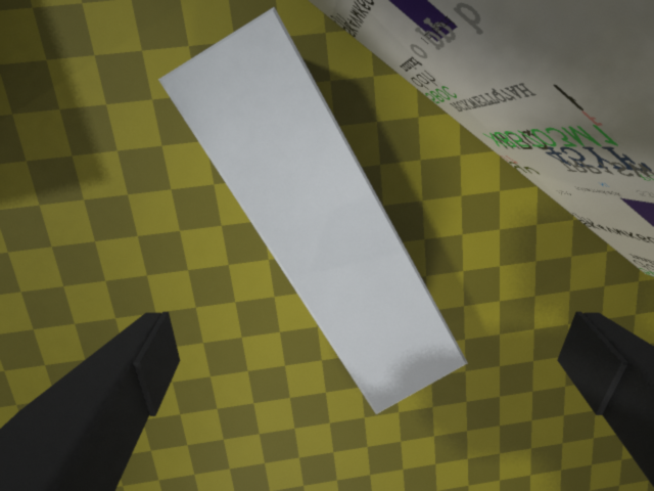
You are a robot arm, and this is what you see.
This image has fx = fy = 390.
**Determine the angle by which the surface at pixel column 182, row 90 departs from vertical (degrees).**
about 90°

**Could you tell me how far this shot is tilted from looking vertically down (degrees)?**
about 15°

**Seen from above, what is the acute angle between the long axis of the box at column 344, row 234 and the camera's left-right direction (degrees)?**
about 60°

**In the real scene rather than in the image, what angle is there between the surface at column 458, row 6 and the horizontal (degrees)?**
about 90°

